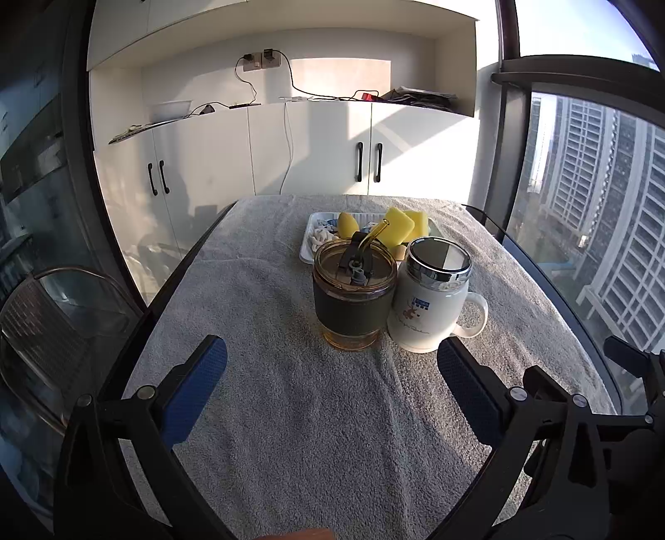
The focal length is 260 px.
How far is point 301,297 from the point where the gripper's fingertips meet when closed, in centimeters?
24.8

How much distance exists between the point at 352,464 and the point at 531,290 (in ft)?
1.415

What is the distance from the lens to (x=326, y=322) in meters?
0.273

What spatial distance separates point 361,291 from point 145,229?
1.062 m

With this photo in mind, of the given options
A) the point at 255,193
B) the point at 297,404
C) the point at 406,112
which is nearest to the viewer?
the point at 297,404

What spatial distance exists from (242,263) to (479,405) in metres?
0.433

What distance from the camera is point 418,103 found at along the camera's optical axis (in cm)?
74.2

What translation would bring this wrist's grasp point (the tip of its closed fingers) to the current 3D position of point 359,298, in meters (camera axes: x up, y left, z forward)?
(0.004, -0.028, 0.108)

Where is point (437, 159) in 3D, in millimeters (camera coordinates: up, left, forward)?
(353, -360, 752)

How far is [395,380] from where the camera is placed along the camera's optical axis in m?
0.258

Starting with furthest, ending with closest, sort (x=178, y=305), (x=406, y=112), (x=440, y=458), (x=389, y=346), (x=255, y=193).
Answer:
1. (x=255, y=193)
2. (x=406, y=112)
3. (x=178, y=305)
4. (x=389, y=346)
5. (x=440, y=458)

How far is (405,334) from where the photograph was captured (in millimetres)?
283

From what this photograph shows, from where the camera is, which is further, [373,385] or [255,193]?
[255,193]

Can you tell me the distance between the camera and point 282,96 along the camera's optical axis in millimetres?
966

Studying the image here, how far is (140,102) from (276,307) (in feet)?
4.691

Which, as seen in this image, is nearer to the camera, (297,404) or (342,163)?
(297,404)

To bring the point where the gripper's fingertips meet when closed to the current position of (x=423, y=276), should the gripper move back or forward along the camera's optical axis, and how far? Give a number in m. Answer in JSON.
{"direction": "forward", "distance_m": 0.113}

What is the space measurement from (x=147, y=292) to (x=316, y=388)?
1261 millimetres

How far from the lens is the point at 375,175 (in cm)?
79.1

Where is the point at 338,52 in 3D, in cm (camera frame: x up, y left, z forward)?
(94.9, -3.8, 84.8)

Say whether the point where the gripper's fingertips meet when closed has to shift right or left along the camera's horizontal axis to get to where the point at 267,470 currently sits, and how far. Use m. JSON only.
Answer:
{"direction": "left", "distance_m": 0.058}

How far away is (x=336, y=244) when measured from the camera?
0.932 feet

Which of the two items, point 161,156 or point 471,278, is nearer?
point 471,278

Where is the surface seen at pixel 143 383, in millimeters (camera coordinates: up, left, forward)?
(-148, 235, 234)

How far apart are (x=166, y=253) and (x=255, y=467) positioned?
104.0 cm

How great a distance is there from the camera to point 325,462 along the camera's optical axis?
185mm

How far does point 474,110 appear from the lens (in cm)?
65.1
